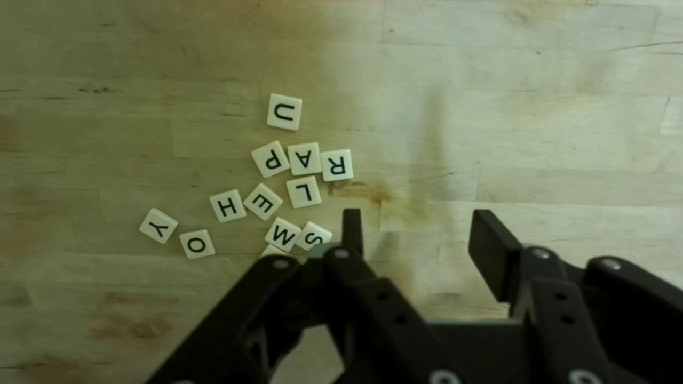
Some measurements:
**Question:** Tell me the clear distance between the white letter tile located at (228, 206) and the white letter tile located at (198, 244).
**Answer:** About 1.2 cm.

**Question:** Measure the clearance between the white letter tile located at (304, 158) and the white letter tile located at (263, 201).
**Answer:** About 1.9 cm.

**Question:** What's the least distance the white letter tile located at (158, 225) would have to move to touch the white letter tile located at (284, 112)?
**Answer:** About 9.1 cm.

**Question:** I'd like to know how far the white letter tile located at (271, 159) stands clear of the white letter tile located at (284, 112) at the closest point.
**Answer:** About 0.9 cm.

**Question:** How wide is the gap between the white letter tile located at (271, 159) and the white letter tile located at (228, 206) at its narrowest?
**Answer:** About 2.0 cm.

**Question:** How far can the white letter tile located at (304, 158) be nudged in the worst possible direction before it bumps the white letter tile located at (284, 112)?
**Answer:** About 1.0 cm.

